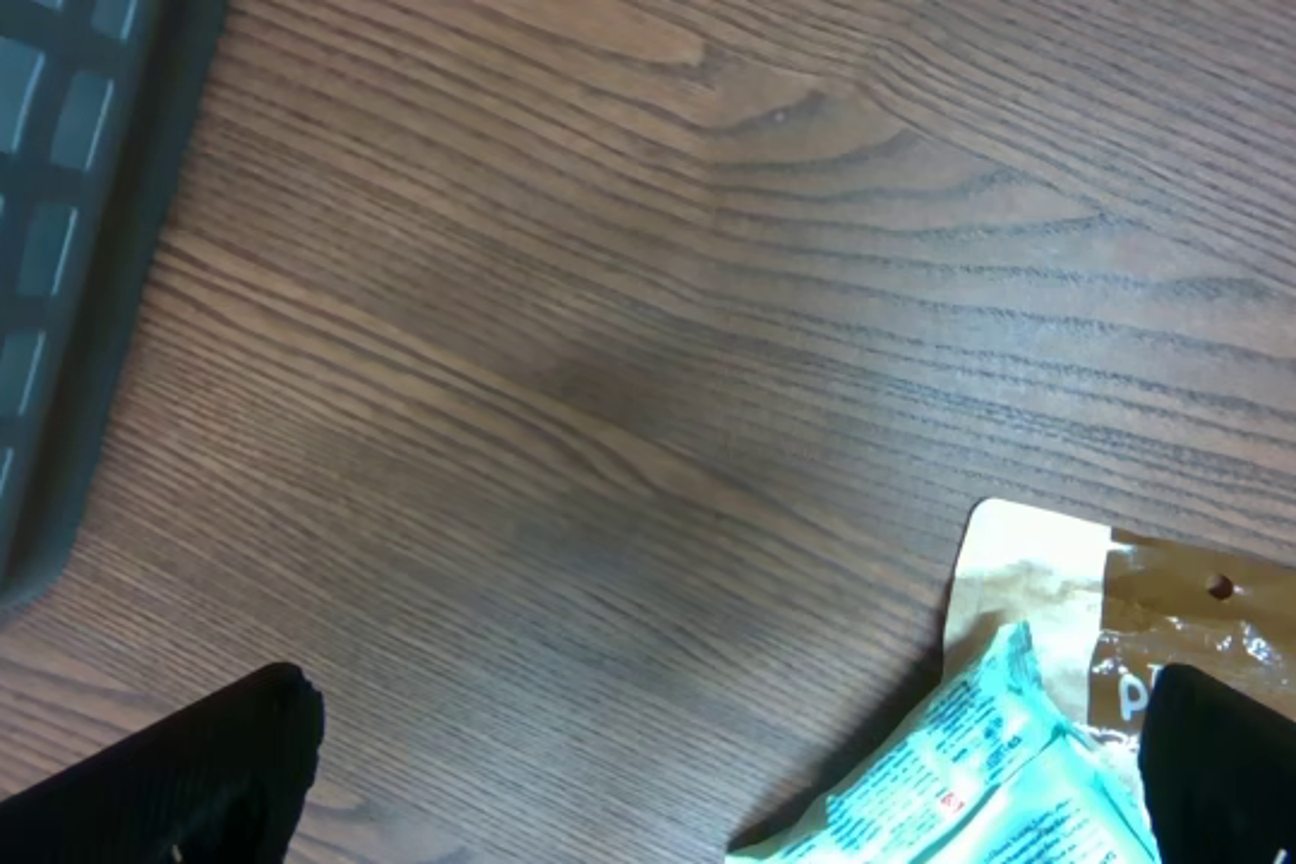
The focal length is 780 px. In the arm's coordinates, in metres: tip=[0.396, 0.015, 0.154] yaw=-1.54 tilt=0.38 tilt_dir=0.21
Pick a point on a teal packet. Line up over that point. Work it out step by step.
Teal packet: pixel (985, 788)
Going straight down, the gripper lands at: (748, 497)
Error right in the image ≈ 0.071 m
Error up in the image ≈ -0.077 m
Image right, in the arm's axes = (cos(yaw), sin(yaw)) = (cos(-1.54), sin(-1.54)) = (0.031, -1.000)
Image up, in the arm's axes = (-sin(yaw), cos(yaw)) = (1.000, 0.031)
Move = error right × image right + error up × image up = 0.071 × (0.031, -1.000) + (-0.077) × (1.000, 0.031) = (-0.075, -0.073) m
New position = tip + move = (0.396, 0.015) + (-0.075, -0.073) = (0.321, -0.058) m
Distance to move = √((-0.075)² + (-0.073)²) = 0.105 m
Lined up before moving (within 0.02 m)? 0.105 ≥ 0.02, so no
